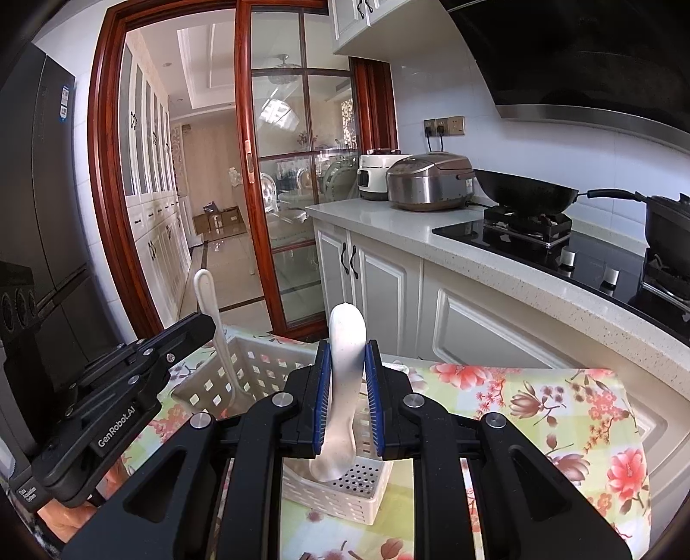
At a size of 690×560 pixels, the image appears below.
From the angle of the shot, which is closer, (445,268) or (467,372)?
(467,372)

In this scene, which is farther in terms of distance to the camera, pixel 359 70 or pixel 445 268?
pixel 359 70

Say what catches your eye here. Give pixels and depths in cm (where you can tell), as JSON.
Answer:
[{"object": "floral tablecloth", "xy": [561, 414]}, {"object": "white countertop", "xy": [388, 224], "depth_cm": 76.5}]

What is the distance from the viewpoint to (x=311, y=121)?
1.246 meters

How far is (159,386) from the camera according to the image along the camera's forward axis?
0.330 feet

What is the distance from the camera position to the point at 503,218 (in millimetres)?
602

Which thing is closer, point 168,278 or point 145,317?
point 145,317

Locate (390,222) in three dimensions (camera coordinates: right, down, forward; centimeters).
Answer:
(13.4, -19.1, 78.7)

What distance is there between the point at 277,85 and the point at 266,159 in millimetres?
431

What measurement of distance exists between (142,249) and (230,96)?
146.43 inches

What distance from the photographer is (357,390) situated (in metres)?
0.125

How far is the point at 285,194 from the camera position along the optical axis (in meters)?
1.332

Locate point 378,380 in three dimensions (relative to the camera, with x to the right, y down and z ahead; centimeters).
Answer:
(1.2, 3.5, 9.3)

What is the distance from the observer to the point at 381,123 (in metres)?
1.326

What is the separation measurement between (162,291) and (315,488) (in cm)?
197.1

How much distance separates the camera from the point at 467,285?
1.709 feet

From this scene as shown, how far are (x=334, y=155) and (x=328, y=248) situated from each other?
24.11 inches

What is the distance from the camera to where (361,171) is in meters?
1.206
